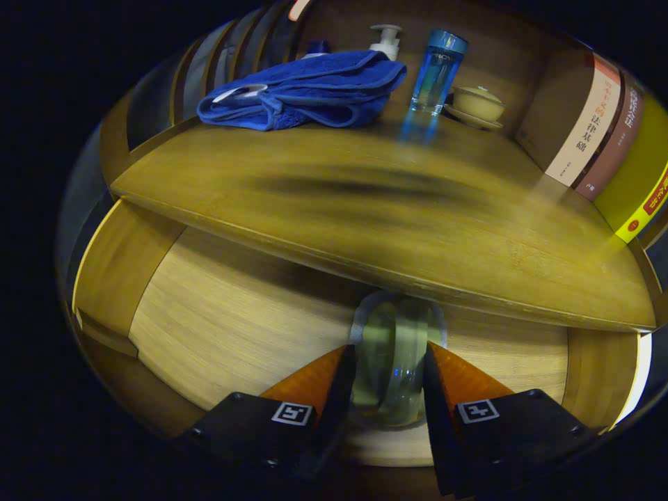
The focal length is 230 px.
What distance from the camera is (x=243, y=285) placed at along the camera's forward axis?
178 mm

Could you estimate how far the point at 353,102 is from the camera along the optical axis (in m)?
0.13

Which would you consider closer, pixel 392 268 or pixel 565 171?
pixel 392 268

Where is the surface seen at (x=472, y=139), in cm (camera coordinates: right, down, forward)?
(13.5, -13.8, 17.9)

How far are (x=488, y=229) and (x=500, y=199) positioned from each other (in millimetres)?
40

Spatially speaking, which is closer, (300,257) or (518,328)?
(300,257)

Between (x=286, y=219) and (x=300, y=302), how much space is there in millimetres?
99

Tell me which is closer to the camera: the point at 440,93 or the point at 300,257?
the point at 300,257

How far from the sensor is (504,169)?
5.40 inches

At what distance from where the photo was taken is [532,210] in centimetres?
10.1

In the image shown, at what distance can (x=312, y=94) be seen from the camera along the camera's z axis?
0.410 feet

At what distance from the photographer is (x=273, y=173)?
0.363ft

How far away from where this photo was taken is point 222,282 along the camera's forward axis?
0.18 meters

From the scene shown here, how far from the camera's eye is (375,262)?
3.00 inches

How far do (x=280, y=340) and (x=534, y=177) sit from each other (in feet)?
0.89

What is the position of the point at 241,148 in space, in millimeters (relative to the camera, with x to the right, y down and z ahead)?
(-69, -80, 135)

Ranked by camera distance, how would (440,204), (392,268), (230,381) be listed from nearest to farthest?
(392,268) < (440,204) < (230,381)

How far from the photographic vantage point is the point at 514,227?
0.292ft

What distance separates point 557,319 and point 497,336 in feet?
0.33

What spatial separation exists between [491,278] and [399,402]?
0.283 feet

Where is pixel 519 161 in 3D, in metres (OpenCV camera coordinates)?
(0.183, -0.112, 0.160)

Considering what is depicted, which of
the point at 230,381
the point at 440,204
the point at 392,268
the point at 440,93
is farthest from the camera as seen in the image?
the point at 440,93
